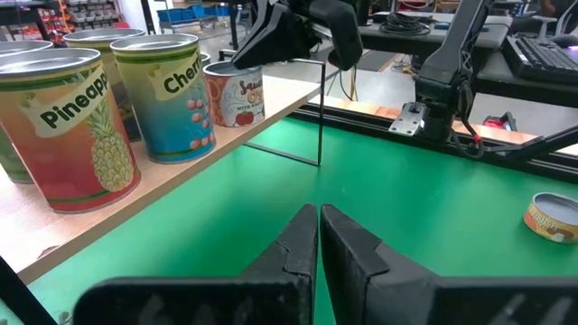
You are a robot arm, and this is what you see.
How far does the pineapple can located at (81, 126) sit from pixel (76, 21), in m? approximately 5.636 m
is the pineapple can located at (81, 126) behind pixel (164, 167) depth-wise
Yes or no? no
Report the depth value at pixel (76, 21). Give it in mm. approximately 4360 mm
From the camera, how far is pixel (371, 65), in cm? approximately 382.5 cm
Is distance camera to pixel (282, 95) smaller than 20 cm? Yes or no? no
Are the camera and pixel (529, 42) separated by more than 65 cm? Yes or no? yes
